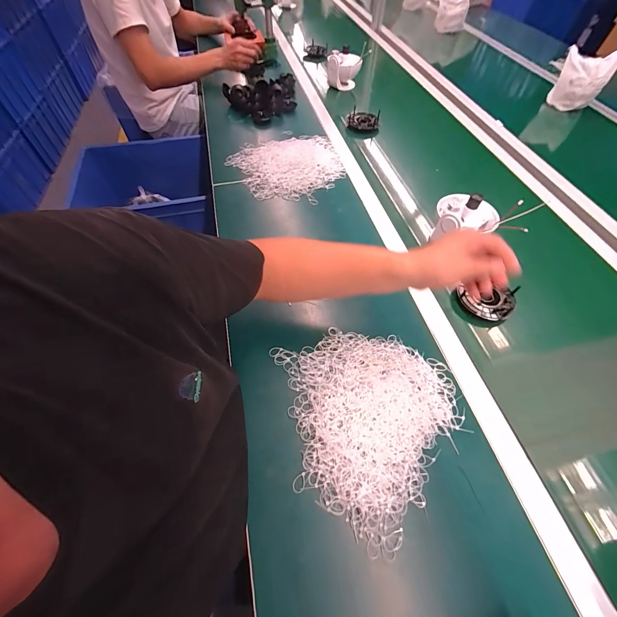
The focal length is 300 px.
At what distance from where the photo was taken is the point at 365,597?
328 millimetres

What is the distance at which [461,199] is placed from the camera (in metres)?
0.605

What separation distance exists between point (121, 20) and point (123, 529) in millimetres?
1285

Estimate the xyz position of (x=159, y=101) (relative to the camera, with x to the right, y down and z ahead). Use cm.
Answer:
(-58.8, -81.6, 116.9)

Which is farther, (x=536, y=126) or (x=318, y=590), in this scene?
(x=536, y=126)

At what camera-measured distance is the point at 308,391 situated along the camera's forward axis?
0.447 meters

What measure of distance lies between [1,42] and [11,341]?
2.332m

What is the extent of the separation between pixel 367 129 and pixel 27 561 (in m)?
1.040

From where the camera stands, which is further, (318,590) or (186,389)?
(318,590)

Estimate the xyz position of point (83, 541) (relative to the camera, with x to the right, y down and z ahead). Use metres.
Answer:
(-0.128, 0.132, 0.168)

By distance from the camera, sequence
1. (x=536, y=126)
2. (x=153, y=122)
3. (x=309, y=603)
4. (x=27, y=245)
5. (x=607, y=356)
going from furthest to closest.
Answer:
1. (x=153, y=122)
2. (x=536, y=126)
3. (x=607, y=356)
4. (x=309, y=603)
5. (x=27, y=245)

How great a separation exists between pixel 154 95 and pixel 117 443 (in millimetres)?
1396

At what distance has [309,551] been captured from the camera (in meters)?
0.355

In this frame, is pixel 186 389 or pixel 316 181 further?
pixel 316 181

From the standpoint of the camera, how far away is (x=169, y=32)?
3.679ft

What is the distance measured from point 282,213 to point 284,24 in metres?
1.670

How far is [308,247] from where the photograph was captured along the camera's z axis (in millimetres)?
388

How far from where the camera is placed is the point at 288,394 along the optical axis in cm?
44.9

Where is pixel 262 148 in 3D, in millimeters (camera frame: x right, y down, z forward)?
(-124, -431, 795)

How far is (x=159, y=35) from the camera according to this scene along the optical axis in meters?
1.041

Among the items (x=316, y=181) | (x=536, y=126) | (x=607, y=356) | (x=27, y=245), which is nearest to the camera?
(x=27, y=245)

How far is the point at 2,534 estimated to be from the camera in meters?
0.149

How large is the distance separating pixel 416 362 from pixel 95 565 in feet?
1.381
